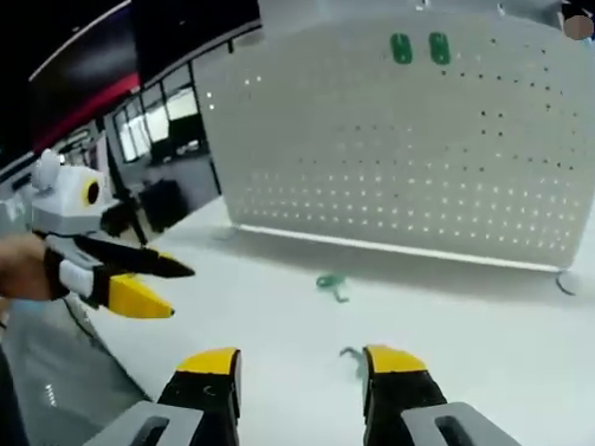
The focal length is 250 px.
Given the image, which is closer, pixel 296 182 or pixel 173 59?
pixel 296 182

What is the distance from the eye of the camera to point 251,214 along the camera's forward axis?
0.534 metres

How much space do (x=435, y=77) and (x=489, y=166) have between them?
0.450 ft

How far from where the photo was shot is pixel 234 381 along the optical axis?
73mm

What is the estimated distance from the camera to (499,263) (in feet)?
0.995

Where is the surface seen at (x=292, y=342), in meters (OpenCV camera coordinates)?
(-0.006, 0.143, 0.276)

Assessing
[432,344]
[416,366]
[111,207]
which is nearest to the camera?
[416,366]

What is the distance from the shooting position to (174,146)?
2.602 m

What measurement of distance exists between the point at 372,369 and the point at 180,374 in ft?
0.233

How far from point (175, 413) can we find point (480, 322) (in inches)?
12.85

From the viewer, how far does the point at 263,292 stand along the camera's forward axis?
36.7 cm

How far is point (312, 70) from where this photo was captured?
32.1cm

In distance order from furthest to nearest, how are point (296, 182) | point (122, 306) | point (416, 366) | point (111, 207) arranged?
point (111, 207) > point (296, 182) > point (122, 306) > point (416, 366)

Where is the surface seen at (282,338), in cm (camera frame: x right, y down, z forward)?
(-1.9, 14.2, 28.4)

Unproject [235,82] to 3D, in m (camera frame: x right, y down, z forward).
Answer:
(-0.111, -0.254, 0.391)

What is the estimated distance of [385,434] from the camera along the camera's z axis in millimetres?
51

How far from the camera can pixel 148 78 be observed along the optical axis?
4083 millimetres

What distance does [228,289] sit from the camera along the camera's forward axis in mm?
388

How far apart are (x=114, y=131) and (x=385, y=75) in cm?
652.1

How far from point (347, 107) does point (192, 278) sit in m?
0.391

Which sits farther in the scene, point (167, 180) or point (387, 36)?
point (167, 180)

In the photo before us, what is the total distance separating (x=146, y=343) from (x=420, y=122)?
1.636 feet
